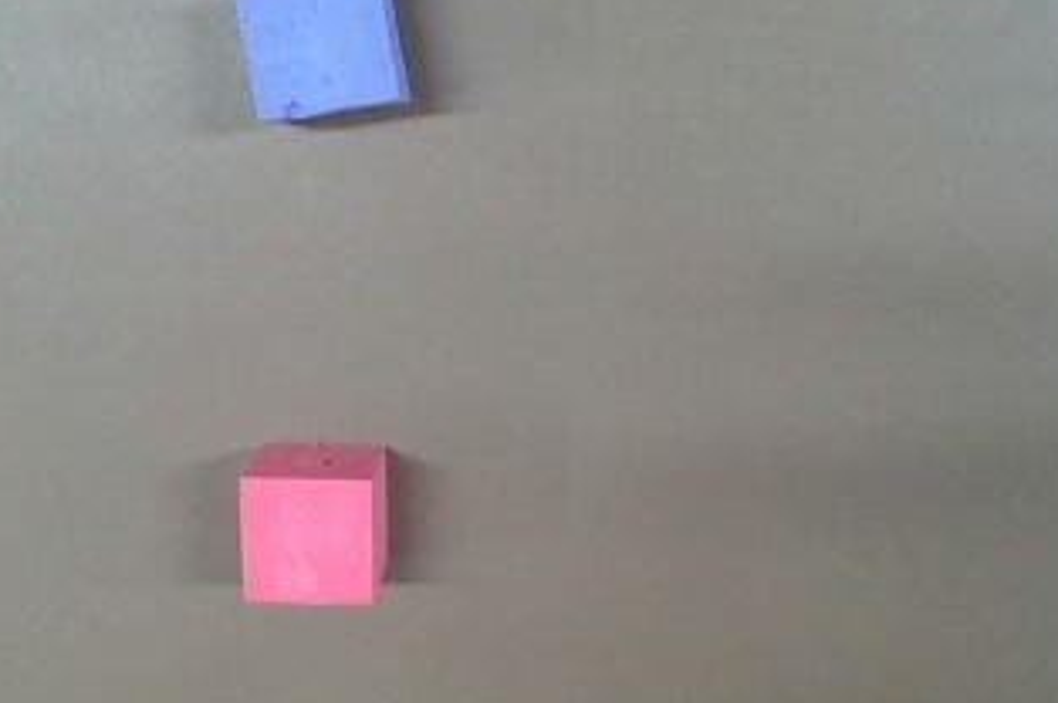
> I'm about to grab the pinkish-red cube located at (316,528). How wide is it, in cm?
Roughly 6.8 centimeters.
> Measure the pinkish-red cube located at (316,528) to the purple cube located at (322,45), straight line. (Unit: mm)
Roughly 210 millimeters.
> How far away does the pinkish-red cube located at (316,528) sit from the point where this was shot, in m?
Roughly 0.585 meters.
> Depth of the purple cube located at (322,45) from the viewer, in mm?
Roughly 545 millimeters.
